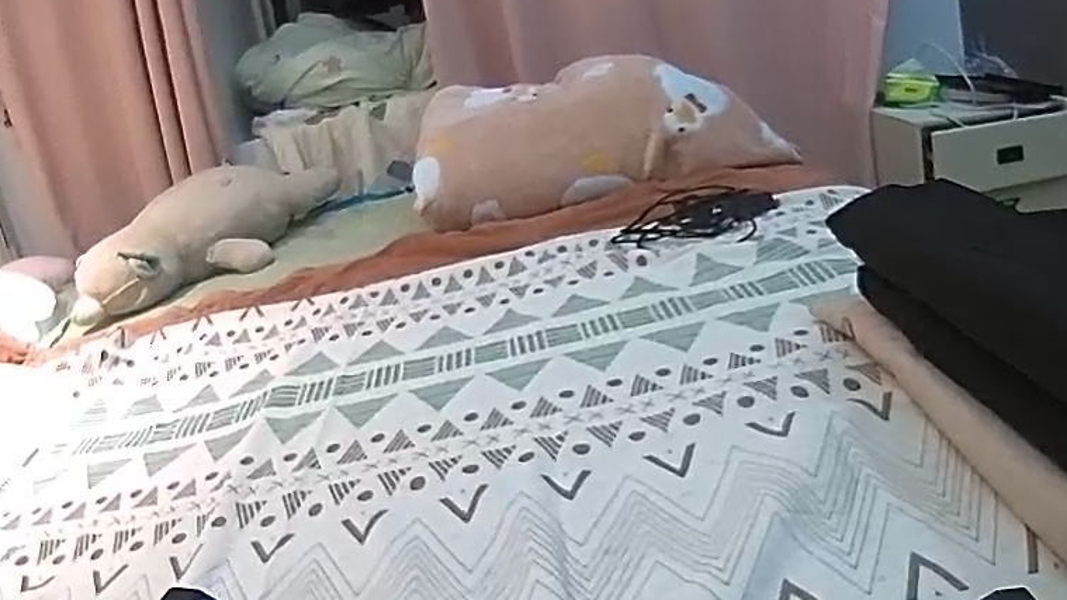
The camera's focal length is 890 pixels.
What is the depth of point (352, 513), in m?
0.720
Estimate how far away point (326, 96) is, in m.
2.029
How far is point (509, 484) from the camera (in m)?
0.725
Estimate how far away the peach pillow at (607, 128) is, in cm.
158.9
